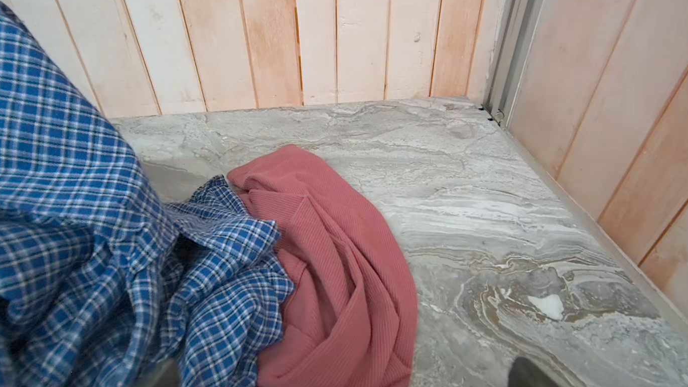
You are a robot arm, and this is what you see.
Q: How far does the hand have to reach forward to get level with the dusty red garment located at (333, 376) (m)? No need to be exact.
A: 0.04 m
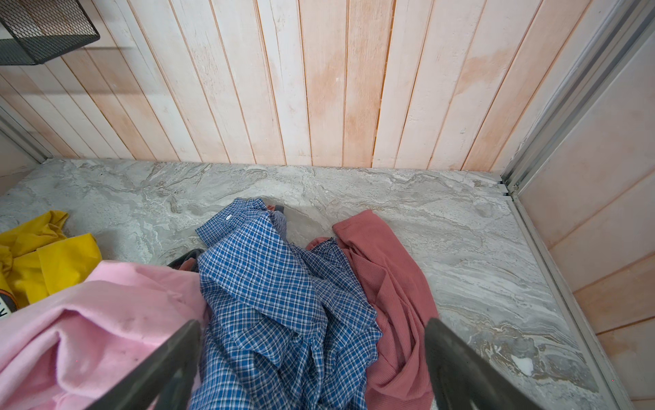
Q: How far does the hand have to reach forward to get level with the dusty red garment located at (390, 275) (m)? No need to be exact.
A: 0.17 m
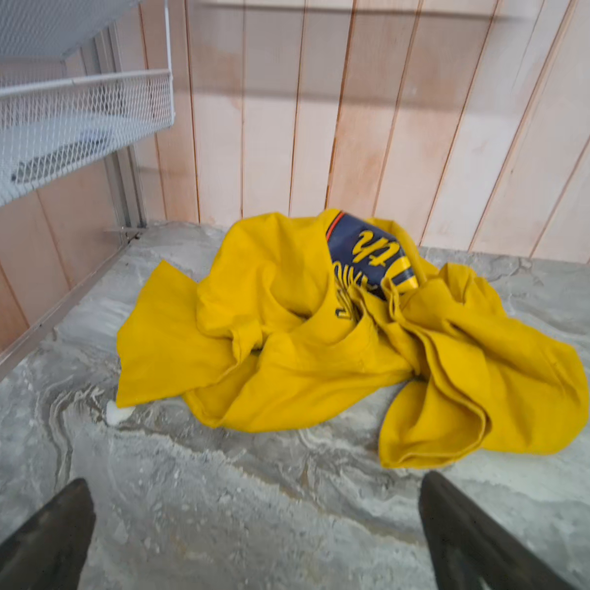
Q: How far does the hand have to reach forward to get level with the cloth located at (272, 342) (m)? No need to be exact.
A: 0.14 m
